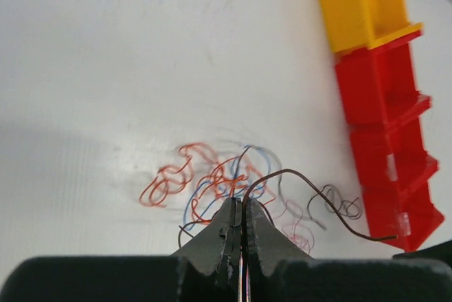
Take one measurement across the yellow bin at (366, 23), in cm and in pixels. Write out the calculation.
Real span ≈ 15.3 cm
Opposite edges: (325, 26), (422, 26)
Span in pixels = 422 − 325 = 97 px
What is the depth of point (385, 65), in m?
0.55
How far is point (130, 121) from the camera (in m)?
0.32
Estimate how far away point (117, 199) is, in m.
0.32
